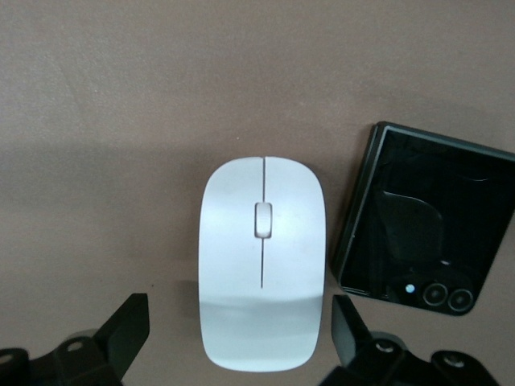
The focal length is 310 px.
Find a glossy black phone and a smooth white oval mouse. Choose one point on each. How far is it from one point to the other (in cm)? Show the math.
Glossy black phone: at (423, 217), depth ≈ 14.4 cm
Smooth white oval mouse: at (261, 260), depth ≈ 13.5 cm
Offset across the image ≈ 7.7 cm
Depth offset = 14.4 − 13.5 = 0.9 cm
Distance = √(offset across the image² + depth offset²) = √(7.7² + 0.9²) = 7.8 cm
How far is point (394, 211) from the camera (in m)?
0.14
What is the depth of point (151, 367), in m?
0.17
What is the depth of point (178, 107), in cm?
14.6
